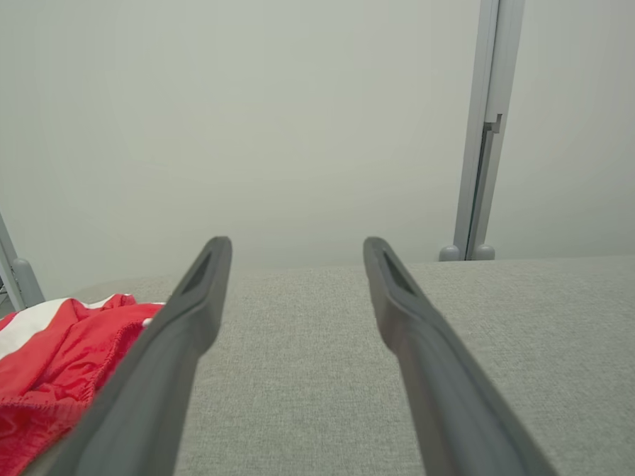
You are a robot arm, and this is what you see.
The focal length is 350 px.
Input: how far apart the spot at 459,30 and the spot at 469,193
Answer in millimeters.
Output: Taking depth into account, the spot at 459,30 and the spot at 469,193 are 292 millimeters apart.
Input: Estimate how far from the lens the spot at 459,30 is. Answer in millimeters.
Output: Along the camera's viewing axis, the spot at 459,30 is 559 millimeters out.
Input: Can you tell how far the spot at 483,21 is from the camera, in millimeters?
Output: The depth of the spot at 483,21 is 554 millimeters.
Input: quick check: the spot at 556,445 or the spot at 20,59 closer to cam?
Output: Out of the spot at 556,445 and the spot at 20,59, closest to the camera is the spot at 556,445.
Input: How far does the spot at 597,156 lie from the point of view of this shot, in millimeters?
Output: The camera sees the spot at 597,156 at a depth of 646 millimeters.
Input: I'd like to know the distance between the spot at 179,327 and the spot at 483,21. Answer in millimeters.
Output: The actual distance between the spot at 179,327 and the spot at 483,21 is close to 683 millimeters.
